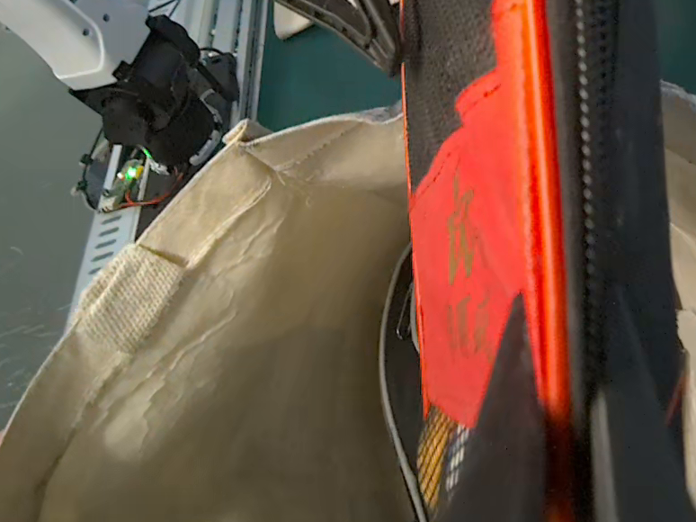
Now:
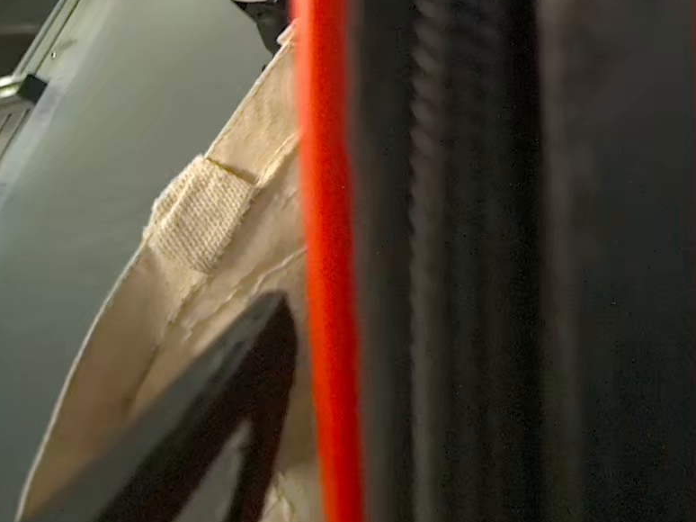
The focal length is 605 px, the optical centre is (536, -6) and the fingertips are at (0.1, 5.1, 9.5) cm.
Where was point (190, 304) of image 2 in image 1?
[110, 384]
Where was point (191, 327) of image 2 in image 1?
[108, 406]
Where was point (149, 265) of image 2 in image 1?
[74, 349]
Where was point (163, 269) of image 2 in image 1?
[87, 353]
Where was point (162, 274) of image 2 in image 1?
[85, 357]
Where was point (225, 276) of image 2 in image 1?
[146, 355]
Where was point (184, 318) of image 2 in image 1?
[102, 398]
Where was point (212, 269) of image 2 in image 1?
[137, 349]
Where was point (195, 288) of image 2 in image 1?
[117, 368]
